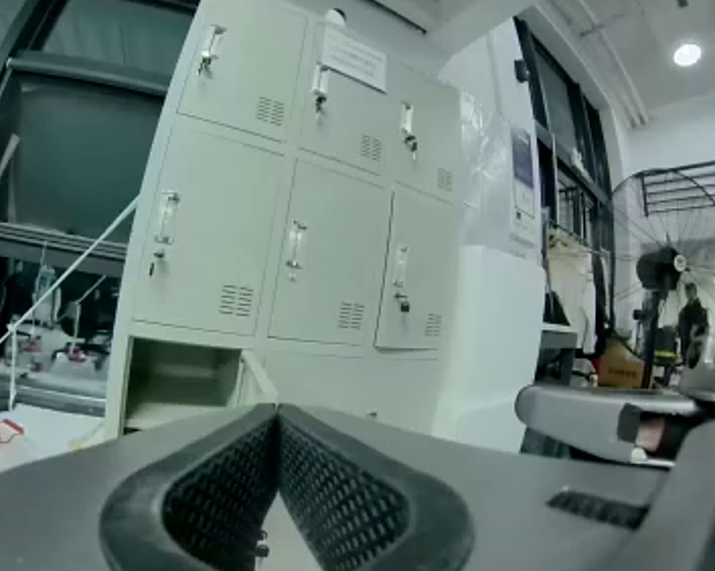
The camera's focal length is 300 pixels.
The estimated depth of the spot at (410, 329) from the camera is 0.88 m.
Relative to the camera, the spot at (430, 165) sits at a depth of 0.91 m.
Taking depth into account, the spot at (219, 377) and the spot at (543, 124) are 3.75 m apart.
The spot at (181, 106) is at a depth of 0.50 m.
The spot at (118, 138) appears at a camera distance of 1.00 m.
